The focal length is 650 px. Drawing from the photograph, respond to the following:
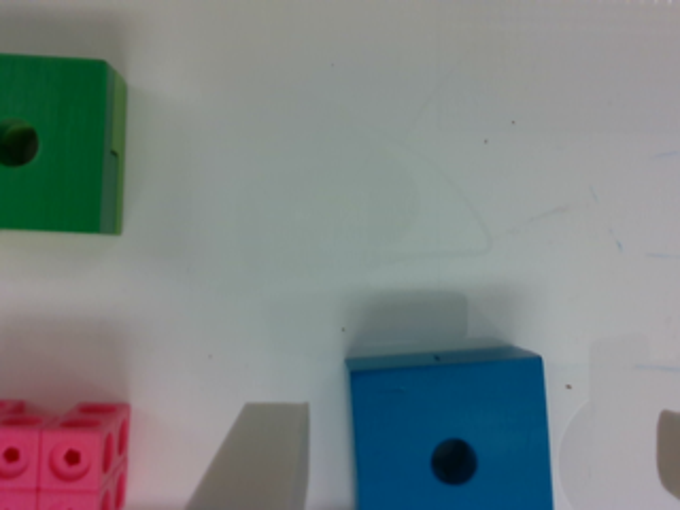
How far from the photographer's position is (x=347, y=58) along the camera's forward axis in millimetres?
262

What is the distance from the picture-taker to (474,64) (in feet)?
0.87

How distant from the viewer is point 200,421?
256 millimetres

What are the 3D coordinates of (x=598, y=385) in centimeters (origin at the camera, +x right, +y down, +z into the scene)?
(10.5, 5.4, 26.9)

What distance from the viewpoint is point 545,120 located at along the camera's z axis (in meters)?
0.27

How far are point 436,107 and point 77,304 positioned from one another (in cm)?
16.2

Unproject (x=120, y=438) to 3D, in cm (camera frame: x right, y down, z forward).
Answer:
(-8.4, 7.0, 24.8)

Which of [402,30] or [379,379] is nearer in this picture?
[379,379]

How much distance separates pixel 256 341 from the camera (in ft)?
0.85

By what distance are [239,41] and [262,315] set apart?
0.11 meters

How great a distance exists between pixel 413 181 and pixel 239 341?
0.10m

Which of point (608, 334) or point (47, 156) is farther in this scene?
point (608, 334)

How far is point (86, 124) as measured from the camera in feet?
0.74

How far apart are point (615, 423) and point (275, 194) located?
0.550 feet

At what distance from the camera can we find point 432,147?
0.26 m

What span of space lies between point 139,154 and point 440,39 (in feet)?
0.42

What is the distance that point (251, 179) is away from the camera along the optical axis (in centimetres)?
25.9

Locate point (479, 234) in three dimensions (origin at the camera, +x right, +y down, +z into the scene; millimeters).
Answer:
(56, -8, 266)

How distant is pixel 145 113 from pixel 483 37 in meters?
0.14

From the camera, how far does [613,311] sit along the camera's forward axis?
270mm

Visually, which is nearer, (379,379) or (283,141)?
(379,379)
